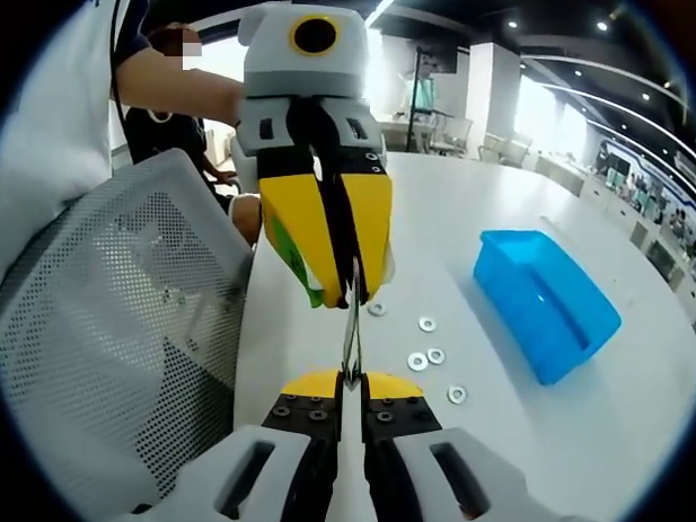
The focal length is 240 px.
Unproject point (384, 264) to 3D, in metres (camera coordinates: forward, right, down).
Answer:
(0.076, 0.012, 0.001)

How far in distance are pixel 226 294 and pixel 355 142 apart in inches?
7.91

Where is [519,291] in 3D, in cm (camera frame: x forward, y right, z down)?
(17.3, 15.4, 2.7)

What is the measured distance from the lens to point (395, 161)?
62.8 cm

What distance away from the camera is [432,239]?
0.304 m

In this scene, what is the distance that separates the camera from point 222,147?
3.225 metres

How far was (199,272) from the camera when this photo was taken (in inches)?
7.90

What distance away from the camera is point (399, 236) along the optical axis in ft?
1.011

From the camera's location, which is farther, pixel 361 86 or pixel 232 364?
pixel 232 364

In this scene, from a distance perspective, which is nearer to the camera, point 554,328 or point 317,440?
point 317,440

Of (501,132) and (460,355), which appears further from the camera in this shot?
(501,132)

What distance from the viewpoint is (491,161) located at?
7.073 ft

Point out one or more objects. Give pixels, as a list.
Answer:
- blue container (544,299)
- grey mesh chair (104,327)

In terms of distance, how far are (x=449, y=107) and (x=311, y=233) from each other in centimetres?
430.5

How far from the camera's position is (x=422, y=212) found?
1.206 feet

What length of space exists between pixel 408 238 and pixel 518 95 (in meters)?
4.588

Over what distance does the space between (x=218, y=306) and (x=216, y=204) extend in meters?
0.113

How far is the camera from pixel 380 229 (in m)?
0.079
